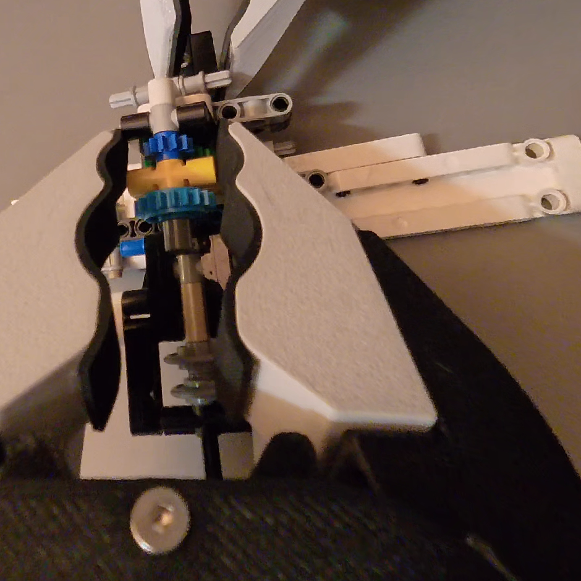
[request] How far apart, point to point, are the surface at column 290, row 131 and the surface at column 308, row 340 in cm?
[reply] Roughly 13.2 centimetres.
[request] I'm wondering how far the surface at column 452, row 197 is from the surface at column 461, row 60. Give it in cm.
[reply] Roughly 6.2 centimetres.
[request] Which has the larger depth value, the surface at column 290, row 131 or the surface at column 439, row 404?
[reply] The surface at column 290, row 131.
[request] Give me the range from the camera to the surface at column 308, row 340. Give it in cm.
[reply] Roughly 8.0 centimetres.
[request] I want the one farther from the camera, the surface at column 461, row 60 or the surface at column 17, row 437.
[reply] The surface at column 461, row 60.
